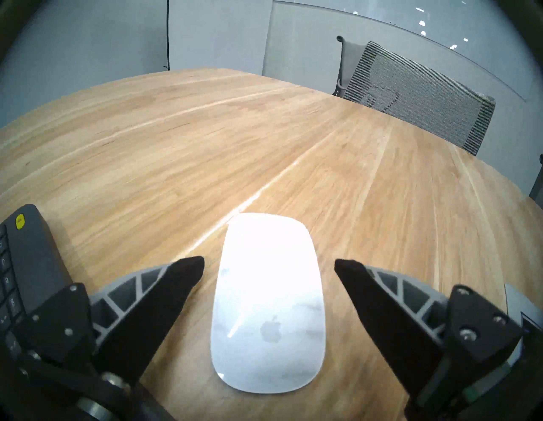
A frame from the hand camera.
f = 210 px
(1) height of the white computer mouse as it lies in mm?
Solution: 16 mm
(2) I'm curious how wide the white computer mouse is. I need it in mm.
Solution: 58 mm
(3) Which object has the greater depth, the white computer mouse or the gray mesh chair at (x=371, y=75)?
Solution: The gray mesh chair
